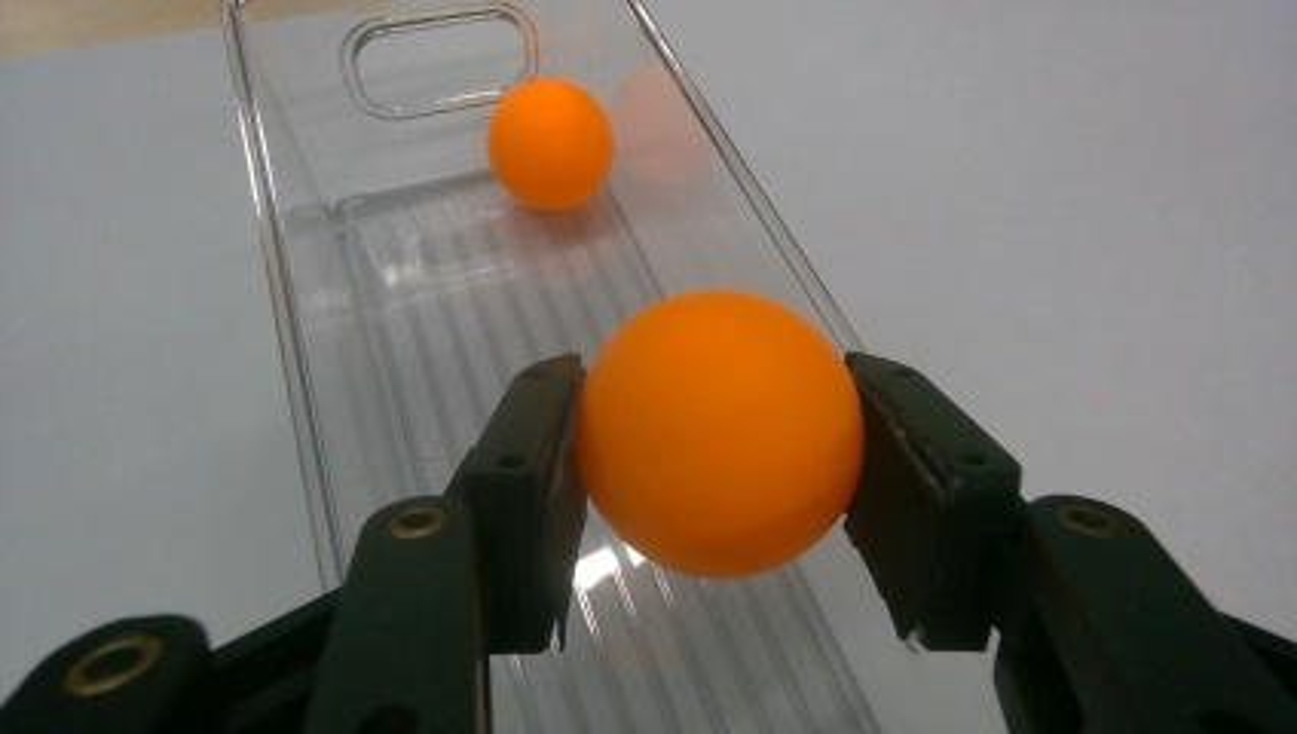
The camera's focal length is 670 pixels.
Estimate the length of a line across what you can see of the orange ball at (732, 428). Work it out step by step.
Real size ≈ 3.5 cm
Endpoints: (595, 497), (847, 371)
Size in the image = √((847 - 595)² + (497 - 371)²) = 282 px
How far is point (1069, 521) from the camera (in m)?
0.066
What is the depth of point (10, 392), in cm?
18.5
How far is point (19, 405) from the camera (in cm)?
18.3
